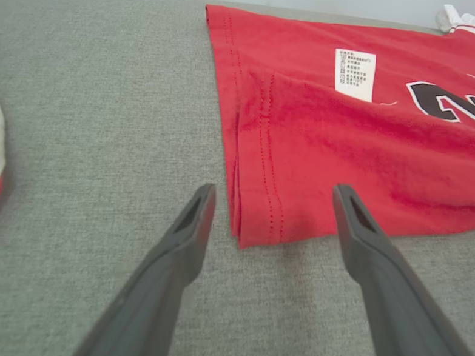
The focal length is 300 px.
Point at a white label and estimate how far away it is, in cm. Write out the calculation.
Location: (356, 62)
Opposite edges: (351, 96), (356, 51)
Apparent span = √((356 − 351)² + (96 − 51)²) = 45 px
Actual span ≈ 2.7 cm
Depth = focal length × actual span / apparent span = 300 × 2.7 / 45 = 18.0 cm
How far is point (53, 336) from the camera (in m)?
0.105
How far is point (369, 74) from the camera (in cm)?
17.3
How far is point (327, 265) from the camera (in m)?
0.133
